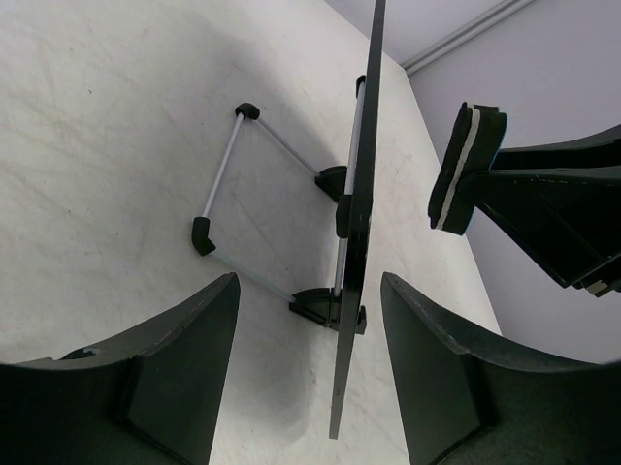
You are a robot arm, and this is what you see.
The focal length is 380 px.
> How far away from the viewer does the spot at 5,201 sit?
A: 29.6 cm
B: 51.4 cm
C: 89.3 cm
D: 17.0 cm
D
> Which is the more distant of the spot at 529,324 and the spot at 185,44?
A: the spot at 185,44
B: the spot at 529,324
B
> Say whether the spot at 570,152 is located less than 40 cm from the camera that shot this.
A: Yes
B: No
A
